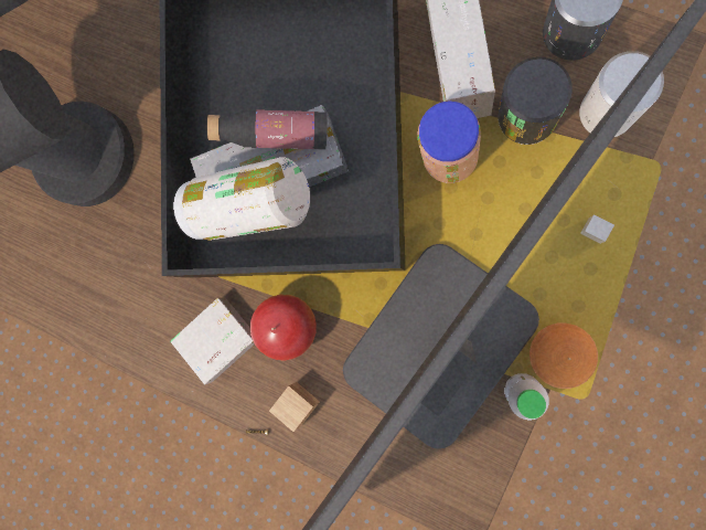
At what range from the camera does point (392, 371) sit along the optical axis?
2.684 ft

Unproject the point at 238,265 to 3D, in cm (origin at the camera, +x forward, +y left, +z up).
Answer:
(86.6, 15.4, -0.1)

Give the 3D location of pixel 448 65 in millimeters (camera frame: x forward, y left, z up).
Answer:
(734, -109, 227)

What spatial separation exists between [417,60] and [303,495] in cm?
115.9

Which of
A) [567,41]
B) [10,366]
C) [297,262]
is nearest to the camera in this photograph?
[567,41]

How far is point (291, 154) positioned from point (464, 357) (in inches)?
15.52

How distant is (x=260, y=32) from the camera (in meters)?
0.879

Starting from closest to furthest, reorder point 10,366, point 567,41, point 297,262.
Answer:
point 567,41 → point 297,262 → point 10,366

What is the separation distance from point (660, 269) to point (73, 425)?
60.68 inches

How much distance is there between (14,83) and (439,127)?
1.506 ft

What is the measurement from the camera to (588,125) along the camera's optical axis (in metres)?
0.785

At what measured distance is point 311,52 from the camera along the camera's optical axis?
865mm

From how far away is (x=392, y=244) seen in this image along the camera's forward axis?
0.834 m

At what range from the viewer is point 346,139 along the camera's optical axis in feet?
2.791

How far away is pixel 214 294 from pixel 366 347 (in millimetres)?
222

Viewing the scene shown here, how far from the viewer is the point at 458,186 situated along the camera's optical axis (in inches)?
32.54

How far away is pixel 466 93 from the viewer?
2.392ft

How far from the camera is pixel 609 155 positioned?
2.617 ft

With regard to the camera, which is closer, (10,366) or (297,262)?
(297,262)

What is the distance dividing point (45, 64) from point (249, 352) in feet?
1.700

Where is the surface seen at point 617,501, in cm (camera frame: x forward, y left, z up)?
(149.0, -61.2, -54.8)
